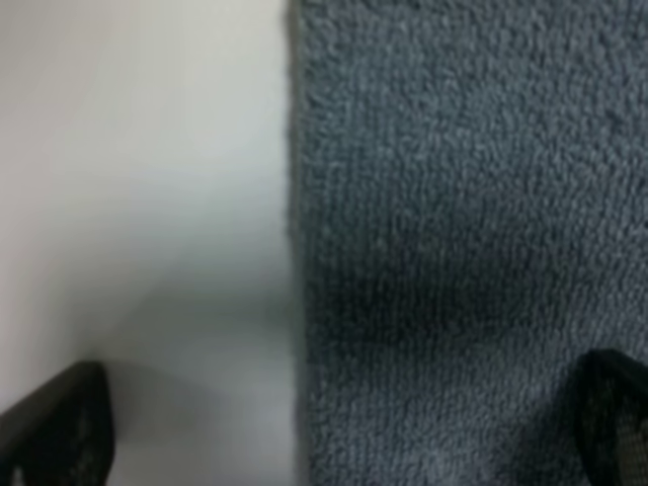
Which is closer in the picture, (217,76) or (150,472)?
(217,76)

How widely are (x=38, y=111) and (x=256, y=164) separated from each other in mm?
34

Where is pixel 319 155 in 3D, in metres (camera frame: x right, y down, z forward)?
(-0.001, -0.014, 0.101)

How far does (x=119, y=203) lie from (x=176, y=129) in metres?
0.016

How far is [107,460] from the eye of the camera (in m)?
0.122

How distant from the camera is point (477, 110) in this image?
0.099 m

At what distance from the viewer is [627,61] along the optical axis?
0.098 metres

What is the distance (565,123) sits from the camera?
0.330ft

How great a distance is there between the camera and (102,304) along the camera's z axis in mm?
110

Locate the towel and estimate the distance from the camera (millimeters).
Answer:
(456, 233), 106 millimeters

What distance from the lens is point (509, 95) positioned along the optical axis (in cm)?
9.9

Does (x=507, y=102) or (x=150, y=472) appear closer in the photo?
(x=507, y=102)

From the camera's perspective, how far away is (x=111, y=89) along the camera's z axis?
97 millimetres

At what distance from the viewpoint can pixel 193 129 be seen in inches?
3.91

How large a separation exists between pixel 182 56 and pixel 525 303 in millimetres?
72

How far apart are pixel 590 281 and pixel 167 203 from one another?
76 millimetres

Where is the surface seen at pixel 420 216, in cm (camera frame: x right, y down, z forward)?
(1.6, -0.5, 10.5)
